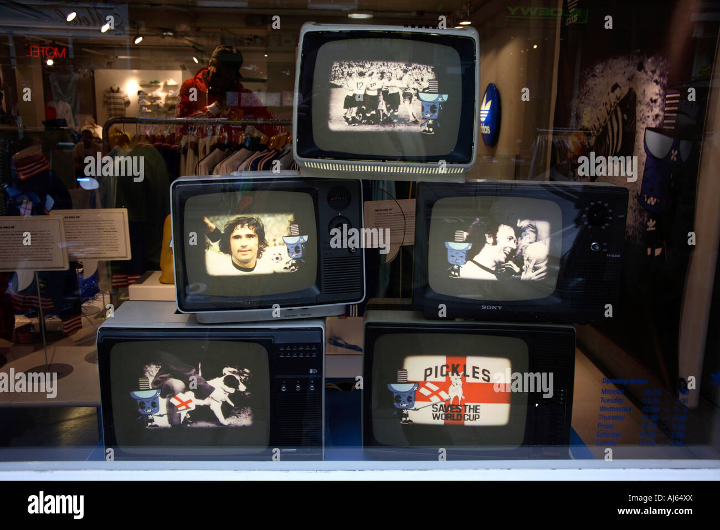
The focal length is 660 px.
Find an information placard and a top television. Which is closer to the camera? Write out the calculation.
Information placard: at (96, 234), depth ≈ 163.2 cm
Top television: at (386, 102), depth ≈ 129.8 cm
Compare the depths: 129.8 < 163.2
Answer: top television
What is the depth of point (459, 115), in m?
1.294
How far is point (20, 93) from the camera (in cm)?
192.8
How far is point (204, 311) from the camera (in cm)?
133.3
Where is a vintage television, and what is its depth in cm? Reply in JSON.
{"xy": [209, 386], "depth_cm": 135.3}
